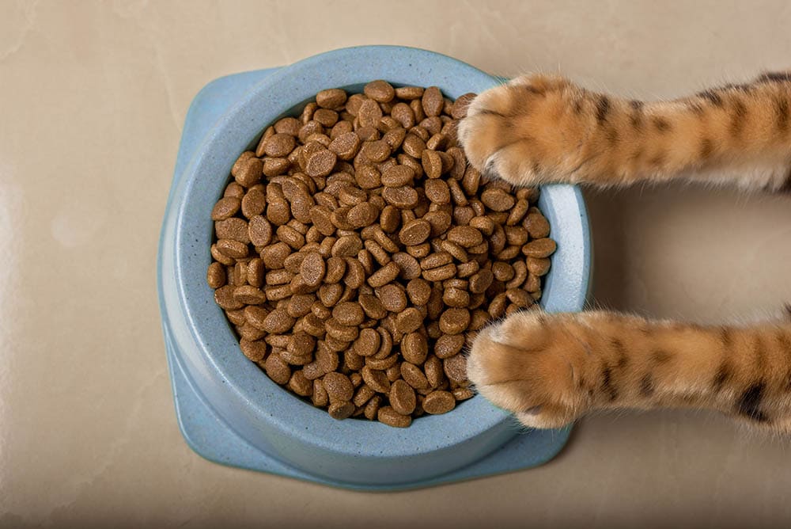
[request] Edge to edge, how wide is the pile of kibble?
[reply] approx. 110 millimetres
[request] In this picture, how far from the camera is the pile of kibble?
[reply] approx. 373 millimetres
